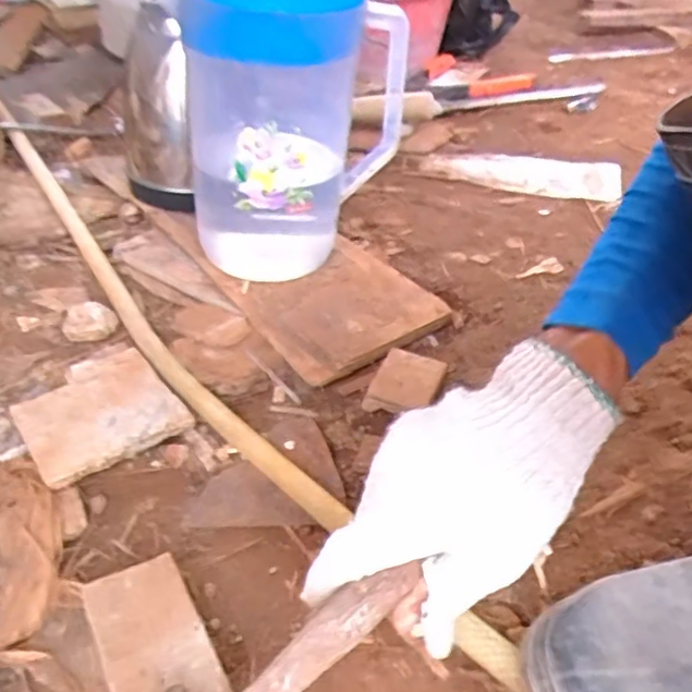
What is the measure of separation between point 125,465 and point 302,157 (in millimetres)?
295

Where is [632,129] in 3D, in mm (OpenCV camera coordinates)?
(397, -301, 909)

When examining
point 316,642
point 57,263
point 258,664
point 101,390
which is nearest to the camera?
point 316,642

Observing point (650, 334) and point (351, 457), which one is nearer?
point (650, 334)

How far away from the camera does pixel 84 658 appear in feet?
1.27

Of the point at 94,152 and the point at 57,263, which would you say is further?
the point at 94,152

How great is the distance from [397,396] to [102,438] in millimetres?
235

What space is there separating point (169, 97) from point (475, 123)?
0.44m

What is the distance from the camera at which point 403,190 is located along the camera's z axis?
32.44 inches

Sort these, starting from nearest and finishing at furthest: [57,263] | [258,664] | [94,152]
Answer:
[258,664] → [57,263] → [94,152]

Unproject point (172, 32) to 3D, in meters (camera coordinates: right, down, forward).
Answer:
(-0.176, -0.319, 0.650)

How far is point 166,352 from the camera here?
562 millimetres

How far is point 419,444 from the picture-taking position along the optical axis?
338 millimetres

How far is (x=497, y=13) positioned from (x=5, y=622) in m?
1.11

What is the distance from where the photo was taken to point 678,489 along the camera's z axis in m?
0.48

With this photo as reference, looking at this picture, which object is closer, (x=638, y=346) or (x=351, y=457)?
(x=638, y=346)

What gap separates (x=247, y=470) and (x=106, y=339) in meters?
0.21

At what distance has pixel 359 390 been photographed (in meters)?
0.57

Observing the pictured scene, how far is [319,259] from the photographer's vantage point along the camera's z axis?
704 millimetres

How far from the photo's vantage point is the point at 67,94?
3.501ft

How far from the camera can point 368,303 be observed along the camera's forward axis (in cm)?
62.3

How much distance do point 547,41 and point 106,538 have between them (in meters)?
1.13

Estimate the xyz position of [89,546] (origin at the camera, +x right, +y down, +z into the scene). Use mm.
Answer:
(-173, 135, 442)
